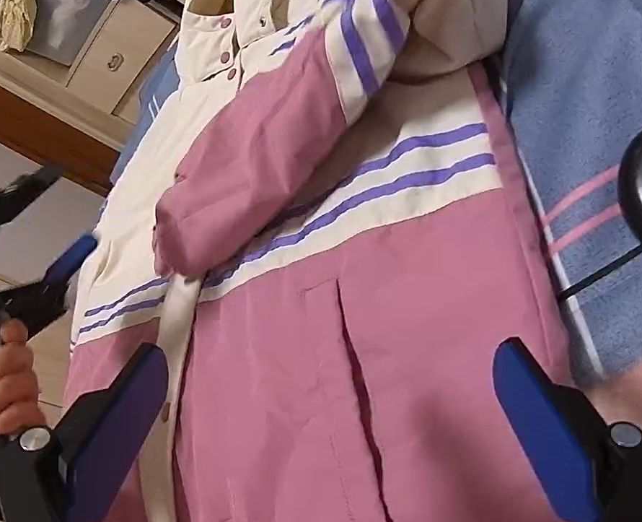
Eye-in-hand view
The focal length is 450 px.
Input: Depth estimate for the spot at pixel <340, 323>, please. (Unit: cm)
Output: ~22.3 centimeters
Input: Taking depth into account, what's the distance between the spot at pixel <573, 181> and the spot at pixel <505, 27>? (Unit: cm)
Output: ~10.4 centimeters
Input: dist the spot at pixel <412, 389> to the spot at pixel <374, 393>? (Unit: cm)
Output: ~2.0 centimeters
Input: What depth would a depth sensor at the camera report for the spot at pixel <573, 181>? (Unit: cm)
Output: ~17.5 centimeters
